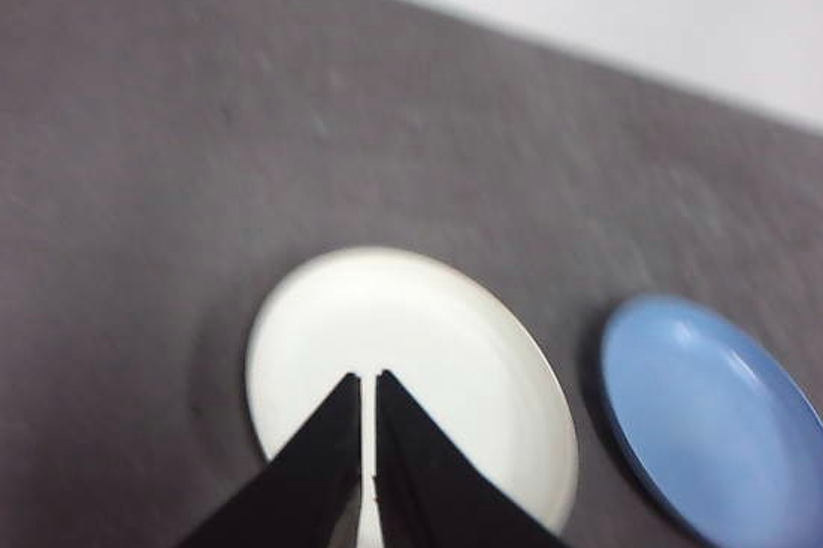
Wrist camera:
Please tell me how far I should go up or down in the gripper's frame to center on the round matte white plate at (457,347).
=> Down 15.9 centimeters
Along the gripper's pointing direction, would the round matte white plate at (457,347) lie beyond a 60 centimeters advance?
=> No
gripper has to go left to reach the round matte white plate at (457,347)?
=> No
